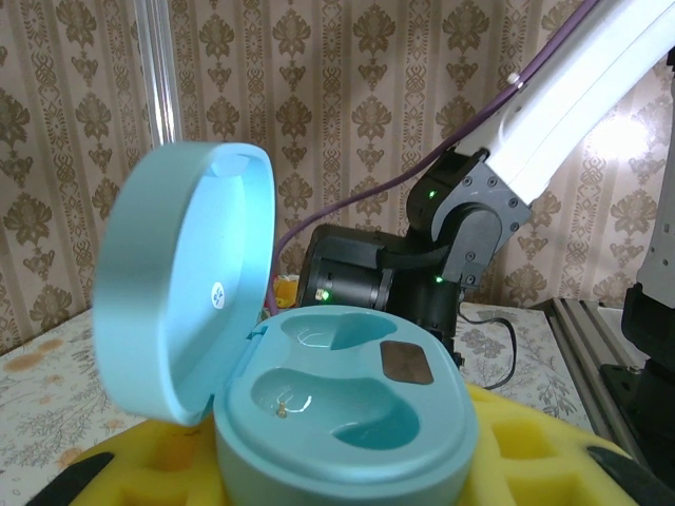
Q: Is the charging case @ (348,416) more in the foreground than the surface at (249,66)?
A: yes
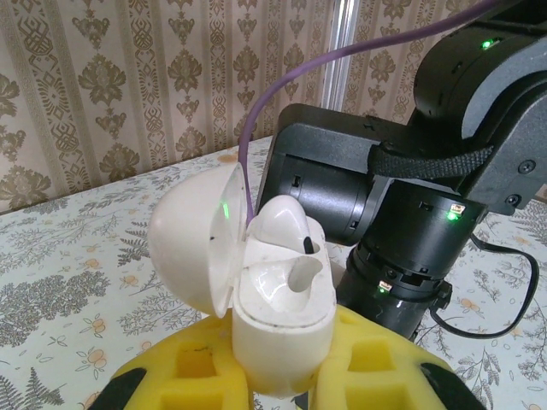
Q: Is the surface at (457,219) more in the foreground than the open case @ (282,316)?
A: no
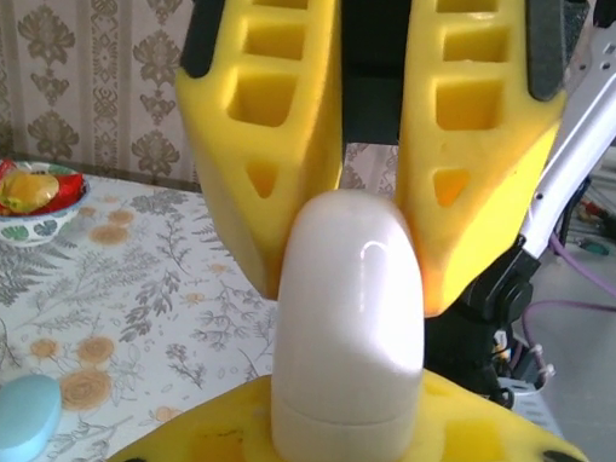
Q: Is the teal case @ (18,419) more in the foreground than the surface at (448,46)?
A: no
